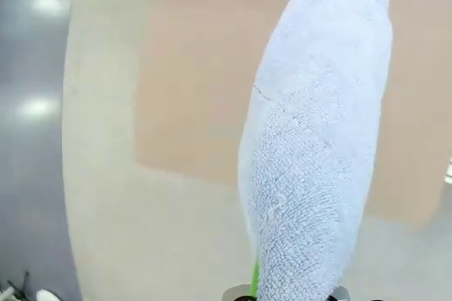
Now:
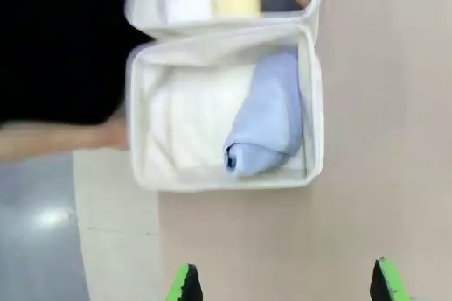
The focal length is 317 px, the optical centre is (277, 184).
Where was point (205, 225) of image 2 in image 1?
[195, 17]
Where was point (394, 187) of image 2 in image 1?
[397, 8]
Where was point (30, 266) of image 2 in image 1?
[9, 136]
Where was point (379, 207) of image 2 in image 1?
hidden
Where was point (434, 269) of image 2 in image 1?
[430, 108]
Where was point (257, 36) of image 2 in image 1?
out of view
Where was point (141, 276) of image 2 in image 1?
[118, 142]
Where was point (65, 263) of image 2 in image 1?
[44, 131]
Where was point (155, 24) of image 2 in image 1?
out of view
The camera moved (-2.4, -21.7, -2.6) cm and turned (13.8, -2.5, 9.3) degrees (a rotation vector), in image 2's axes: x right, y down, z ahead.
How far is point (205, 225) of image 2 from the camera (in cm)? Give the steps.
Same point in image 1: (195, 17)
Lens distortion: too large to triangulate
Depth by eye ≈ 57.9 cm
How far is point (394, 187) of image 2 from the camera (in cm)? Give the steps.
Same point in image 1: (397, 8)
Lens distortion: too large to triangulate
Depth by eye ≈ 53.0 cm
